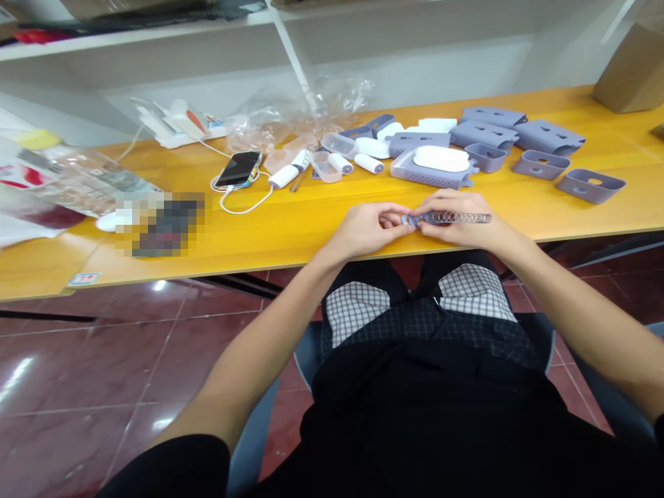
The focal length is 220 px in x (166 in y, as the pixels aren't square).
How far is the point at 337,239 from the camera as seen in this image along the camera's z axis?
0.924ft

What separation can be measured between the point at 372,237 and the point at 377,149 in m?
0.316

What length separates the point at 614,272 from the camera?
2.558ft

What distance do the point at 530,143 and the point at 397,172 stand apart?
0.268 metres

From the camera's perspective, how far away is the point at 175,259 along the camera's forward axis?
45.7 cm

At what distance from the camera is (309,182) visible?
18.12 inches

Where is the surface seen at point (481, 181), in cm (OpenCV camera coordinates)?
(26.5, -16.2, 34.1)

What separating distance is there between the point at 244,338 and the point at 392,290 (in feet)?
1.181

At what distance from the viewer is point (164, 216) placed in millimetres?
475

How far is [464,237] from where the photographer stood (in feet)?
0.808

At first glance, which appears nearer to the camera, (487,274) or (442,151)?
(442,151)

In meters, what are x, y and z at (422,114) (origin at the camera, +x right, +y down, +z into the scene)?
(0.203, -0.406, 0.460)

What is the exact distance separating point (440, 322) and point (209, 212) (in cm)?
52.2

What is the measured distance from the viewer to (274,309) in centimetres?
29.2

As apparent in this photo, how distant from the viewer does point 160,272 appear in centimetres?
45.1

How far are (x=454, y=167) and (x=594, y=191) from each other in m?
0.216

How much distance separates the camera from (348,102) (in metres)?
0.529

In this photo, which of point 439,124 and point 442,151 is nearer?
point 442,151

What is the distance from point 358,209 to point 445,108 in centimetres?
44.0

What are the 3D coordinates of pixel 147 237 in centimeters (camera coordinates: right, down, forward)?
(-29.9, -2.8, 46.3)
